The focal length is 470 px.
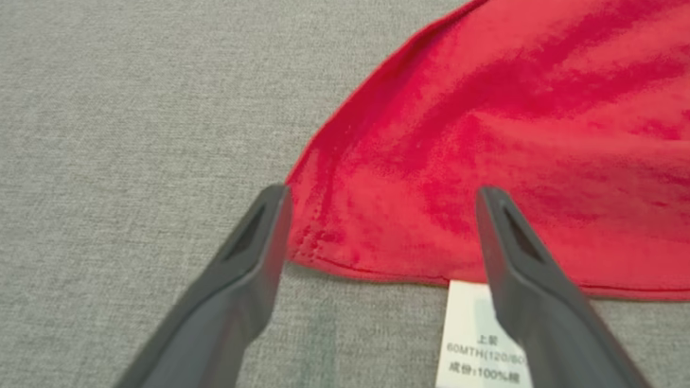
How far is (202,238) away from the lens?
0.524ft

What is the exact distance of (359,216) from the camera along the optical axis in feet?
0.511

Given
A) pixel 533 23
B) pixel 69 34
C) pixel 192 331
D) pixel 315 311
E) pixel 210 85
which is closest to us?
pixel 192 331

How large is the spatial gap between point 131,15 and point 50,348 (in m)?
0.193

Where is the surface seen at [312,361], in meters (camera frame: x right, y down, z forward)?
(-0.009, 0.047, 0.133)

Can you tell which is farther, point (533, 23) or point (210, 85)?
point (210, 85)

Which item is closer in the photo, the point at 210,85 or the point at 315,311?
the point at 315,311

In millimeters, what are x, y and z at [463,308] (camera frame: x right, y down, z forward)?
(35, 34, 135)

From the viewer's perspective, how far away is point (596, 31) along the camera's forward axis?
6.83 inches

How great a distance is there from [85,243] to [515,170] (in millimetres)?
150

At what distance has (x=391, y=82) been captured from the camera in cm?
17.5

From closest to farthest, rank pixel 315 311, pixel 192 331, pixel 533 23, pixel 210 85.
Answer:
pixel 192 331 → pixel 315 311 → pixel 533 23 → pixel 210 85

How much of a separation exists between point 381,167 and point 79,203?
0.369 feet

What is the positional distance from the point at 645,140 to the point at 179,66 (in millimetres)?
200

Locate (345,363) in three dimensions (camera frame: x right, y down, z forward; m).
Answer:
(0.000, 0.048, 0.131)

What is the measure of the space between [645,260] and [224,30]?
213 millimetres

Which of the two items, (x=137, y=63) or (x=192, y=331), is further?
(x=137, y=63)

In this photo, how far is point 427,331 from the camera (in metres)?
0.134

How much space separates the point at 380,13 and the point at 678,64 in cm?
13.8

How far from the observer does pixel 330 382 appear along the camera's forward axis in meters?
0.129

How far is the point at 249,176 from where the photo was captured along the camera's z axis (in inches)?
6.85

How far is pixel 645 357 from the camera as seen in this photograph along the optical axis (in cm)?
12.2

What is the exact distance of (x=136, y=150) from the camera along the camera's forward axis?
188 millimetres
